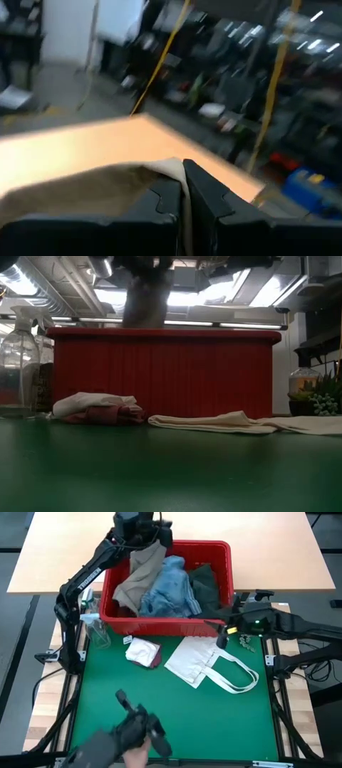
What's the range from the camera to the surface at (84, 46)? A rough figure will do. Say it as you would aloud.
Four hundred twenty-three centimetres.
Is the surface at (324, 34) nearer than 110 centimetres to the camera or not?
No.
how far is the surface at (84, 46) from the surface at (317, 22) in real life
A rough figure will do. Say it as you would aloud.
Three hundred sixty-two centimetres.
